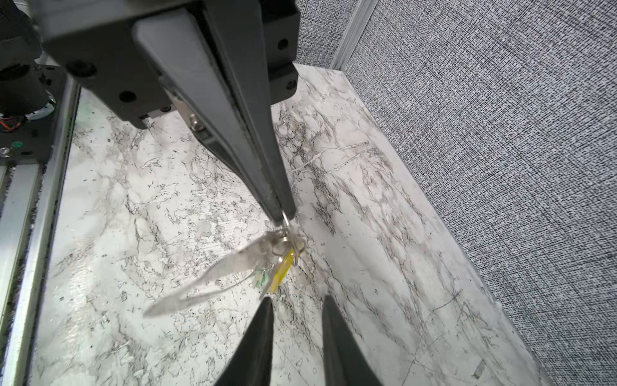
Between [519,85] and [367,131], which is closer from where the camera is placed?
[519,85]

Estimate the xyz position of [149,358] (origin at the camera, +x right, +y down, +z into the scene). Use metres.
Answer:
(-0.164, 0.178, 0.237)

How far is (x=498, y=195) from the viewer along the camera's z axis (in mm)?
475

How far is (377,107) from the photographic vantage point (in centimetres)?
72.8

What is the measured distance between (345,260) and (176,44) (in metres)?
0.376

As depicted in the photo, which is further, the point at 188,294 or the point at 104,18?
the point at 188,294

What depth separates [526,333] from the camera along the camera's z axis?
0.447 metres

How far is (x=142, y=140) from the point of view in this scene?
37.5 centimetres

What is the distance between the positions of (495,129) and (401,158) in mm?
226

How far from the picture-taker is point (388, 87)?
68.4cm

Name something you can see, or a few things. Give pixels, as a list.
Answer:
- flat grey metal keyring [227,267]
- small metal keys [283,269]

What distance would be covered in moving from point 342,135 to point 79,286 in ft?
1.813

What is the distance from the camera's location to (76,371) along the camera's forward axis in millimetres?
214

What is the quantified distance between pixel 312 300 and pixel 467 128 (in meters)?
0.515

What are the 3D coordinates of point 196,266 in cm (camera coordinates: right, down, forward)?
(-14.3, 10.5, 30.0)

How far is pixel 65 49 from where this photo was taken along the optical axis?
70mm

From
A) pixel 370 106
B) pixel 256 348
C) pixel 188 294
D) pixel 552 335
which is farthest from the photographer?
pixel 370 106

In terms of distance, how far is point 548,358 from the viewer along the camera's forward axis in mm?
421
